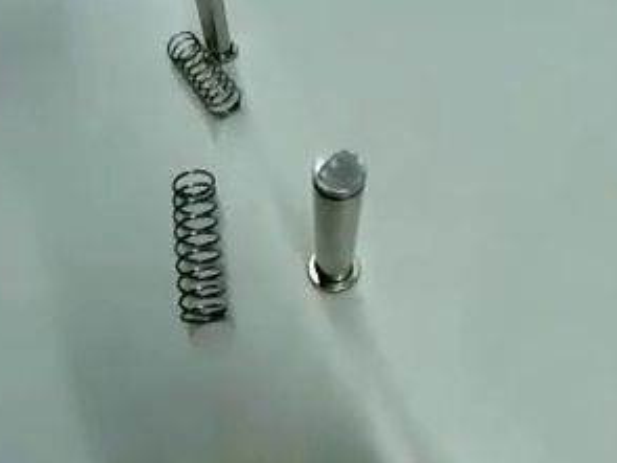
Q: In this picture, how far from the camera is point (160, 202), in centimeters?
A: Estimated at 15.8 centimeters.
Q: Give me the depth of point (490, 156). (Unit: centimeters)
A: It's roughly 16.4 centimeters from the lens.
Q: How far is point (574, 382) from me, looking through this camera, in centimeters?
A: It's roughly 12.3 centimeters from the lens.
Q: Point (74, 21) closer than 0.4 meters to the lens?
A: Yes.
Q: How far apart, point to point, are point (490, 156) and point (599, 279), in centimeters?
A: It comes to 6.5 centimeters.
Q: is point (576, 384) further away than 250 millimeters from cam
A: No.
